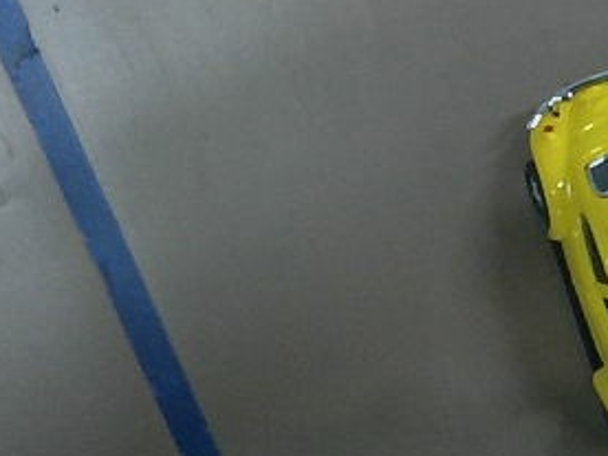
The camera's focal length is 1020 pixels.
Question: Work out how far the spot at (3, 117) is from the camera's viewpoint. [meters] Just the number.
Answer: 0.245

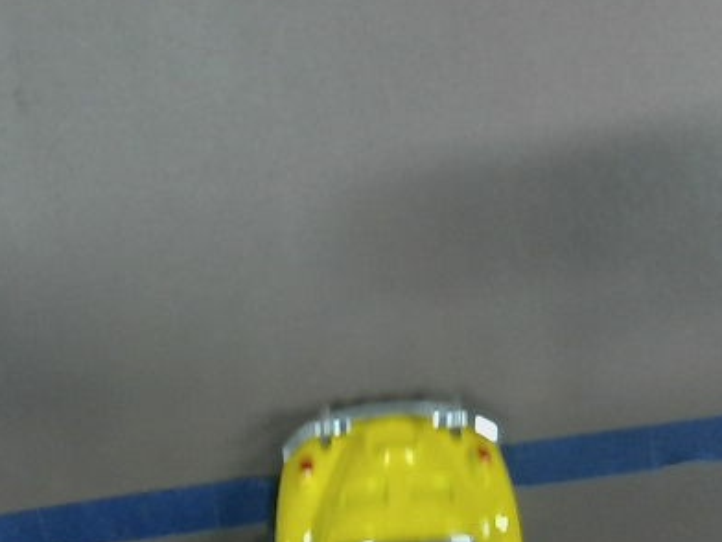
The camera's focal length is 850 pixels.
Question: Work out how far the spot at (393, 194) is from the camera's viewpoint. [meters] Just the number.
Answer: 0.167

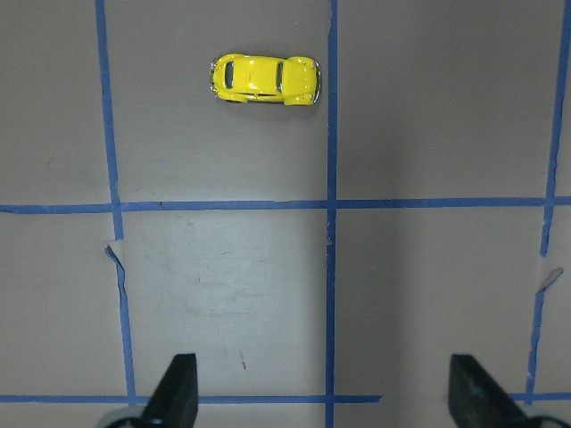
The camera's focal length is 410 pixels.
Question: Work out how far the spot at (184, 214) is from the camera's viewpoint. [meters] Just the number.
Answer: 0.464

